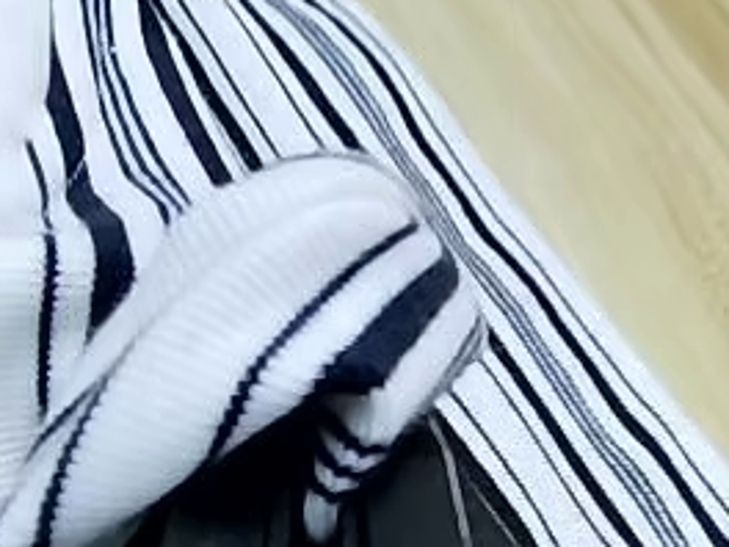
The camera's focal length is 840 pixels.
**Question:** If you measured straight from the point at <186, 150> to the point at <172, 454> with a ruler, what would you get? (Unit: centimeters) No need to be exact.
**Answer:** Somewhere around 11 cm.

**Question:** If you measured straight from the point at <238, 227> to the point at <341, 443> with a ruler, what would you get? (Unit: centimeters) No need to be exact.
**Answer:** Somewhere around 2 cm.

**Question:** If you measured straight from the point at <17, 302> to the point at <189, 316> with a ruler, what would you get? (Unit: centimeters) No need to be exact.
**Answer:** Somewhere around 2 cm.

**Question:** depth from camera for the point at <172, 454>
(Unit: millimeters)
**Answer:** 64 mm.

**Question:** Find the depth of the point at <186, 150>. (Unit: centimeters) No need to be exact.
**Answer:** The depth is 16 cm.

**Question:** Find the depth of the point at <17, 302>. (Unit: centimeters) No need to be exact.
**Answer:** Estimated at 7 cm.

